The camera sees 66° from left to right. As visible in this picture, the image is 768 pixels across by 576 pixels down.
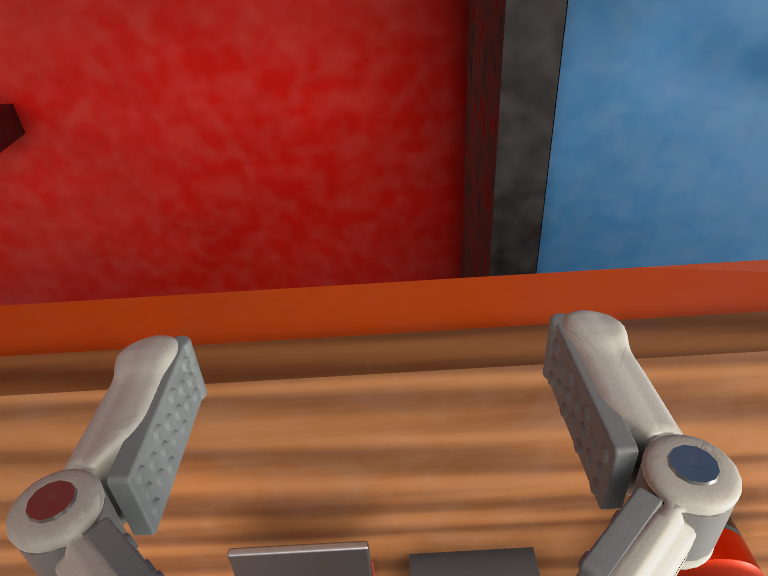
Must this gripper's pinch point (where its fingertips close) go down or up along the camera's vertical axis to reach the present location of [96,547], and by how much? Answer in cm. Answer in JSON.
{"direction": "down", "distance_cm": 2.2}

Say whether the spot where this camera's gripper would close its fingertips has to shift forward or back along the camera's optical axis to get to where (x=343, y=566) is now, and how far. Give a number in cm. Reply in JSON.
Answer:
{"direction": "forward", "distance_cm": 36.5}

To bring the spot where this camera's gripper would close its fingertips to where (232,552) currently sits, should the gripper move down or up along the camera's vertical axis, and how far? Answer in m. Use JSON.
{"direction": "down", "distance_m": 0.201}

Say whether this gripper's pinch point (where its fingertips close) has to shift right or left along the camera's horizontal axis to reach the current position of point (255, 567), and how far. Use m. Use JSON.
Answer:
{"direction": "left", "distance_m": 0.103}

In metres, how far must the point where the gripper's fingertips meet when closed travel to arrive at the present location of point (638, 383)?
0.050

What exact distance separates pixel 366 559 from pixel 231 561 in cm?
10.9

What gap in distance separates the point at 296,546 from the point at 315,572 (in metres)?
0.034

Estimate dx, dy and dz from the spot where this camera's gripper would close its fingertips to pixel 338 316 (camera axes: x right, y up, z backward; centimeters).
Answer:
(-3.6, -1.2, -38.2)

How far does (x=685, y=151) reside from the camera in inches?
37.54

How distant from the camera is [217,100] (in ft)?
3.751

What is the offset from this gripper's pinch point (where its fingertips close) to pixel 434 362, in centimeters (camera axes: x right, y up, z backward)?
(4.0, -4.2, -31.5)

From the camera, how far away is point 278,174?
4.057 ft

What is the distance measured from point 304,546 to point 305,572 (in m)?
0.031

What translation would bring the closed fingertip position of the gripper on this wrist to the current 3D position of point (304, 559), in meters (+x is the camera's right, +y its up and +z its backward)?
(-0.062, -0.208, -0.357)

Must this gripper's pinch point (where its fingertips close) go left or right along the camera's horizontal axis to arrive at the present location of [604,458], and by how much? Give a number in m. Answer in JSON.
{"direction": "right", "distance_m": 0.036}

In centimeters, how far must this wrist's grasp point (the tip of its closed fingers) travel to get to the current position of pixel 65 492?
5.8

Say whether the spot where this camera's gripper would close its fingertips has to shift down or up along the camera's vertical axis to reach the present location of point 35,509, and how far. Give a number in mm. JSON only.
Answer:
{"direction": "down", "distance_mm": 18}

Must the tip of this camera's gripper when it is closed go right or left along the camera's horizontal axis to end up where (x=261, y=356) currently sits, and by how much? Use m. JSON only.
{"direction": "left", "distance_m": 0.092}

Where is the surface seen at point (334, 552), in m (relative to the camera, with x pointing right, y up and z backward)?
(-0.040, -0.213, -0.472)

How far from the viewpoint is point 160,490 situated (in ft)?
0.323
